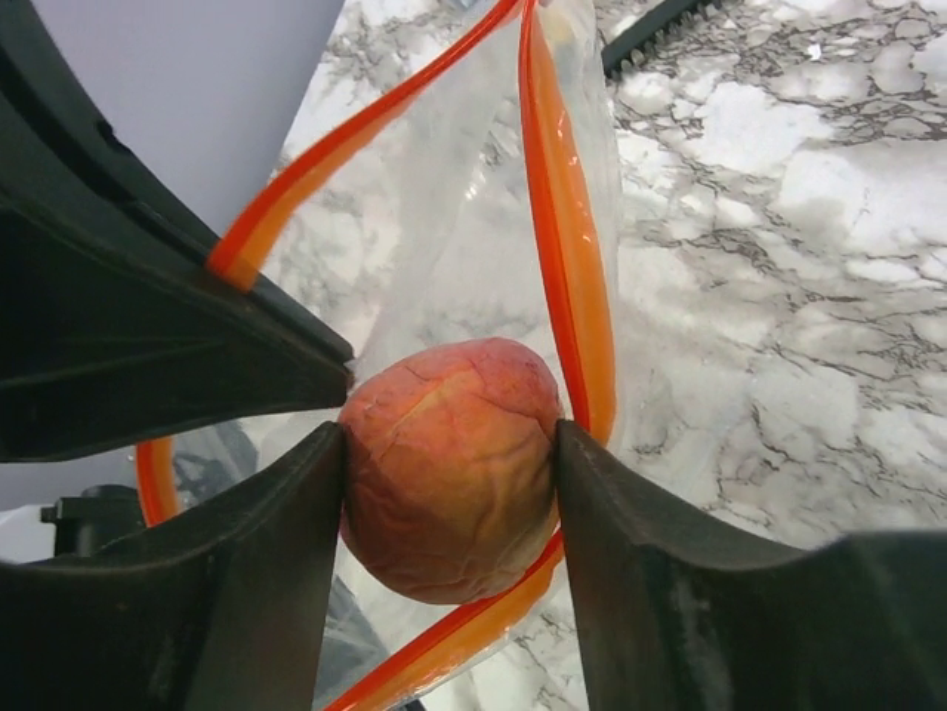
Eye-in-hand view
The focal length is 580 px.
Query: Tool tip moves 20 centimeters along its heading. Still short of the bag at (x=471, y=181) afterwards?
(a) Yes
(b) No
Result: a
